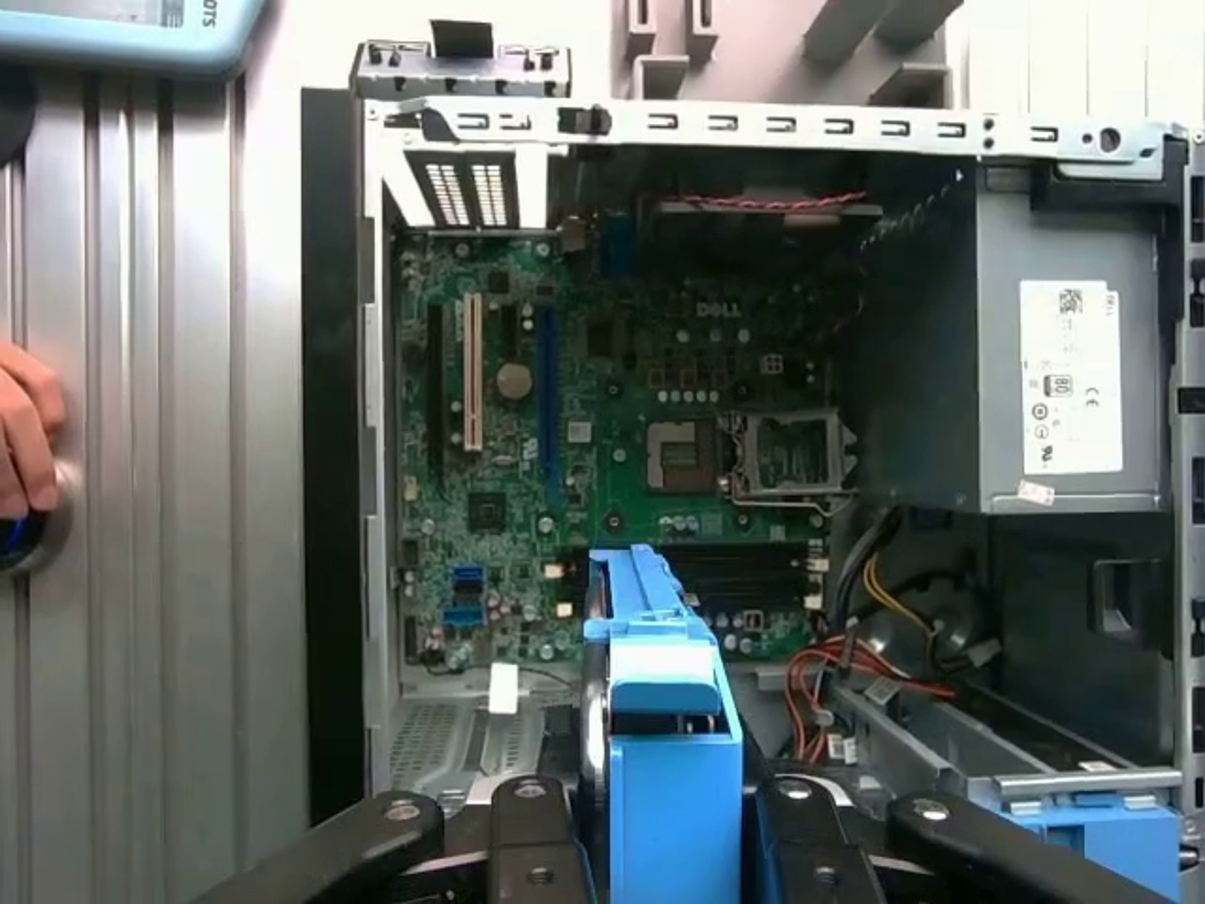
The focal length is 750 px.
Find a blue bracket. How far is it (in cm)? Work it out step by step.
Pixel: (674, 776)
Edges: (612, 731), (739, 719)
Size in the image = sqrt((739 - 612)^2 + (731 - 719)^2) = 128 px
Real size ≈ 2.0 cm
Depth = focal length * real size / size in the image = 750 * 2.0 / 128 = 11.7 cm
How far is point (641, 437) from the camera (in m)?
0.428
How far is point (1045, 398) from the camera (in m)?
0.298
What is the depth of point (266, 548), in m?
0.429
